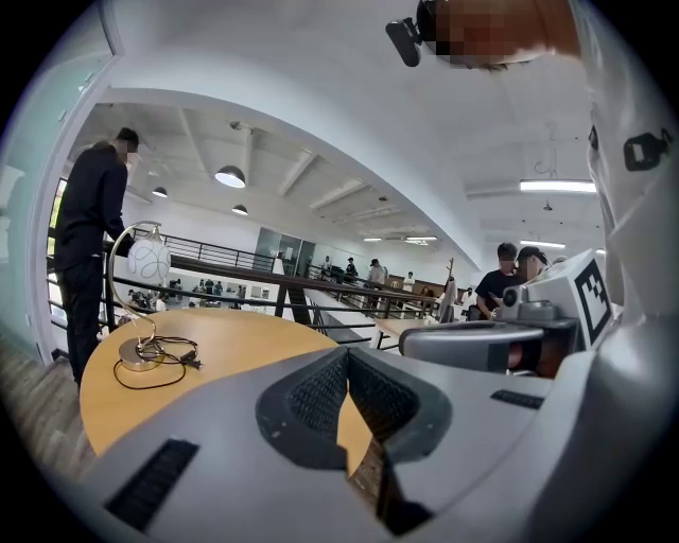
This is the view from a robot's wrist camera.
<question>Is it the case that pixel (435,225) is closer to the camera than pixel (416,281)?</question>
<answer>Yes</answer>
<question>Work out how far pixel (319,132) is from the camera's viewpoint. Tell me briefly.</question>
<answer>1.11 meters or so.</answer>
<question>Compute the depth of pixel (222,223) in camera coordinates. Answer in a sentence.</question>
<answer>It's 4.83 meters away.</answer>
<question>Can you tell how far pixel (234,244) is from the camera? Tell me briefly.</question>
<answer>5.23 meters.</answer>
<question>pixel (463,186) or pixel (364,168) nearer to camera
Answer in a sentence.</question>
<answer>I'd say pixel (364,168).</answer>
